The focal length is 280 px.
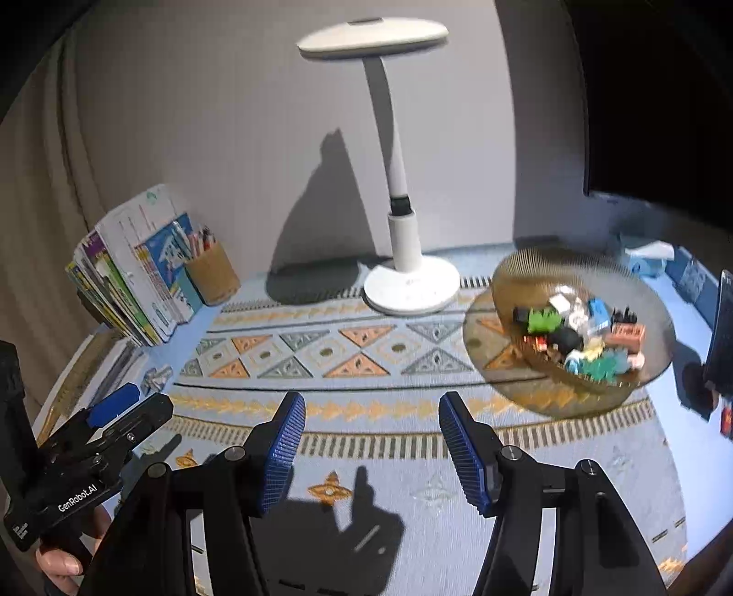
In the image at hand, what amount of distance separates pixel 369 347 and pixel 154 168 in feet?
2.024

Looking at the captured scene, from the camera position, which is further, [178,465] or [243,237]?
[243,237]

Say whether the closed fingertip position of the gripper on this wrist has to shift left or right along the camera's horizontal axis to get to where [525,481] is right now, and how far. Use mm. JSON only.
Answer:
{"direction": "right", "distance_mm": 42}

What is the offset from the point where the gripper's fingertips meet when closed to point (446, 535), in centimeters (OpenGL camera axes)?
(6.5, -14.2, -5.6)

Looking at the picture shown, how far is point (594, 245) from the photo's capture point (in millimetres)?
436

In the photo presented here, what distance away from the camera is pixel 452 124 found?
1.168ft

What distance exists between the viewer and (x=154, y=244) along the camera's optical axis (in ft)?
1.377

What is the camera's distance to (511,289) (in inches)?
13.92

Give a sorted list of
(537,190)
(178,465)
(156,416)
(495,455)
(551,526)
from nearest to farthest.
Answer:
1. (495,455)
2. (156,416)
3. (551,526)
4. (178,465)
5. (537,190)

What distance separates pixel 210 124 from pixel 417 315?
52.2cm

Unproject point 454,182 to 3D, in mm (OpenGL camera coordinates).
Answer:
(146, 243, -424)

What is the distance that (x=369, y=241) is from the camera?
525mm

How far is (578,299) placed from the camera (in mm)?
343

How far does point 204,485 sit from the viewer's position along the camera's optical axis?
6.0 cm

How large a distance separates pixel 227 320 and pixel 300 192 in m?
0.278

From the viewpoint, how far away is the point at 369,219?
494mm

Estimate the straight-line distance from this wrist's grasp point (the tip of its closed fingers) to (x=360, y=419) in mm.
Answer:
179

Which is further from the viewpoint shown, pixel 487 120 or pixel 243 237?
pixel 243 237

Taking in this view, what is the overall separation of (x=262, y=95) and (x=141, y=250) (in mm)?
363

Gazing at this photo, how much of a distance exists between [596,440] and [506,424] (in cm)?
10.8

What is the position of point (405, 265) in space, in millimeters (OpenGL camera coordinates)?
(60, 98, -458)

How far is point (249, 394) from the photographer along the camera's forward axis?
350 millimetres

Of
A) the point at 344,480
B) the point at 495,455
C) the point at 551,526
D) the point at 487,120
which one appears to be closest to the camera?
the point at 495,455

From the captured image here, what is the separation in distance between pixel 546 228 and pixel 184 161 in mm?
739

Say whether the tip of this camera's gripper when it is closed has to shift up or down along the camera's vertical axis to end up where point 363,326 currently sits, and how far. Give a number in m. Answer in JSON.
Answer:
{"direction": "up", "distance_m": 0.035}

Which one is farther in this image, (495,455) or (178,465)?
(178,465)

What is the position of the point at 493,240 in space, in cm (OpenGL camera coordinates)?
(23.5, 15.9, -48.3)
